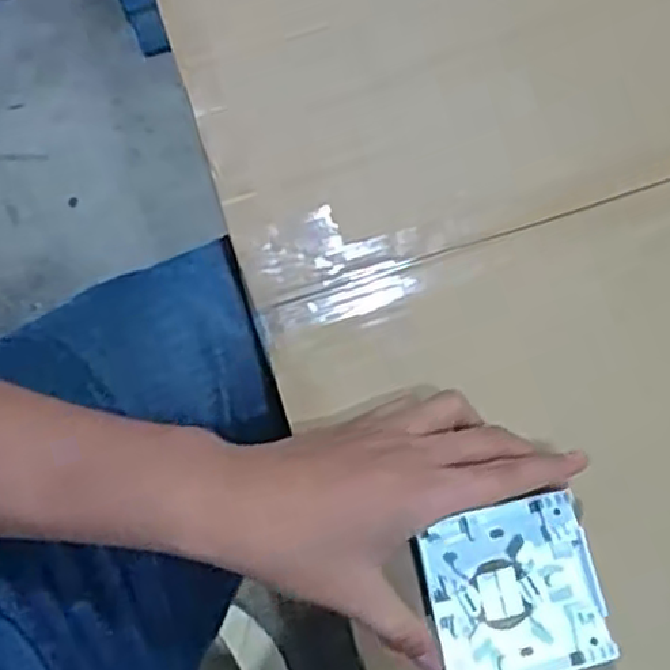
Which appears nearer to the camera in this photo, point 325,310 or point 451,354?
point 325,310

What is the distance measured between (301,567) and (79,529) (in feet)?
0.32

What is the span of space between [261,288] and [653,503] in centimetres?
31.0

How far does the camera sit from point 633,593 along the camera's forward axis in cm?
59.0

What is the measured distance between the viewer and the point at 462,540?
46.8 centimetres

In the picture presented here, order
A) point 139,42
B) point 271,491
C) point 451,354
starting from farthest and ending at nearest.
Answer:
point 139,42 → point 451,354 → point 271,491

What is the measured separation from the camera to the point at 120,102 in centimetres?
142.4

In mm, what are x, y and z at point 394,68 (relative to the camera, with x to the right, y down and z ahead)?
(40, -178, 575)

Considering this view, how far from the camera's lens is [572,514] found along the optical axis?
1.535 ft

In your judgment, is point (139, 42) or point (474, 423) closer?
point (474, 423)

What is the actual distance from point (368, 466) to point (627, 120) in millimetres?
311

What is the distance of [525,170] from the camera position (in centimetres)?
55.5

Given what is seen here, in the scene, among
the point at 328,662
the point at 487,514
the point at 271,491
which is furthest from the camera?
the point at 328,662

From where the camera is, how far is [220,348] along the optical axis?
0.54 m

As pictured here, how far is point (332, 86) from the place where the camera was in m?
0.57

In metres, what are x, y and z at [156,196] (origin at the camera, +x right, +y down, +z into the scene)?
(-0.272, -0.217, 1.383)

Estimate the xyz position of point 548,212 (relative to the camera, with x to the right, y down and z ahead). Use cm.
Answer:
(13.4, -7.7, 53.4)

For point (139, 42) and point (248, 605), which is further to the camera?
point (139, 42)

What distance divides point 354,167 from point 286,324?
122 millimetres

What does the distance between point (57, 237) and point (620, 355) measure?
1006 millimetres

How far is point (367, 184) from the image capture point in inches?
22.32

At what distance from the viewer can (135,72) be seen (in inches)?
56.73

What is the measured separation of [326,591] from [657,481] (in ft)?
0.95
